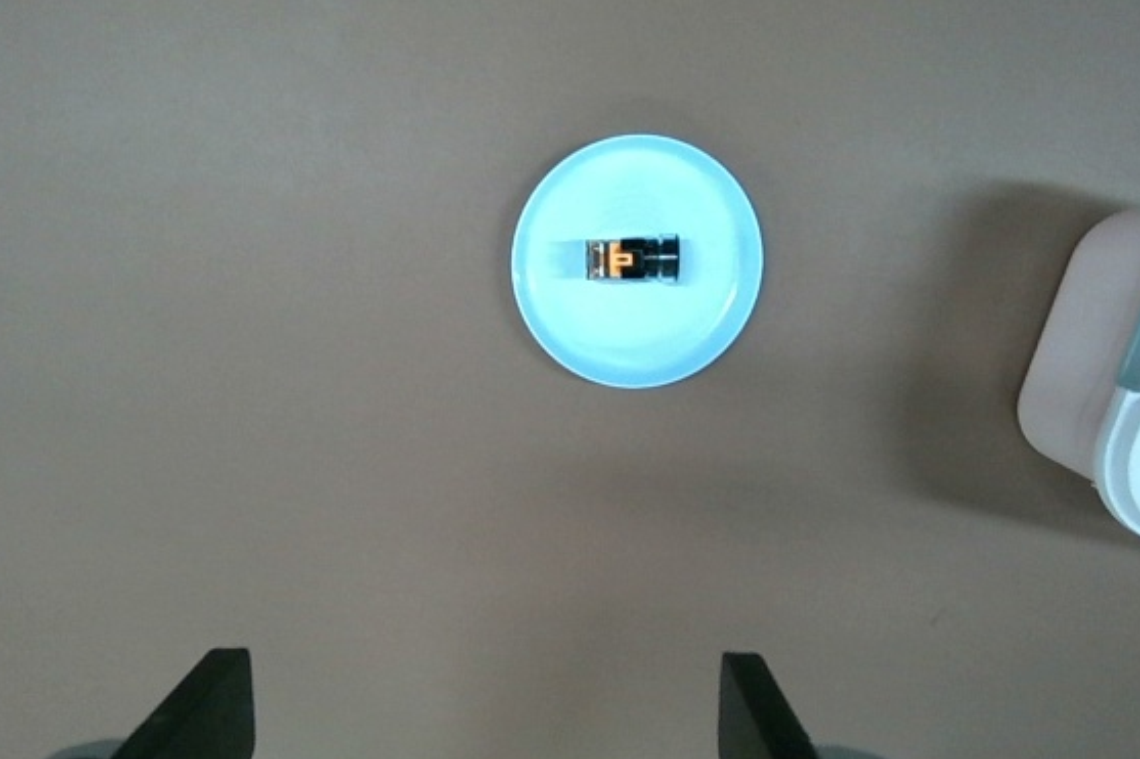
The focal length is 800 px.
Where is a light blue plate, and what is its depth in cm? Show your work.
Position in the image: (627, 336)
Edge pixels: (637, 136), (637, 387)
Apparent size = 387 - 136 = 251 px
Physical size ≈ 18.4 cm
Depth = focal length · physical size / apparent size = 800 · 18.4 / 251 = 58.6 cm
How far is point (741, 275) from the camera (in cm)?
59.3
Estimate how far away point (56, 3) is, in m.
0.564
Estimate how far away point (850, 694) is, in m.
0.674
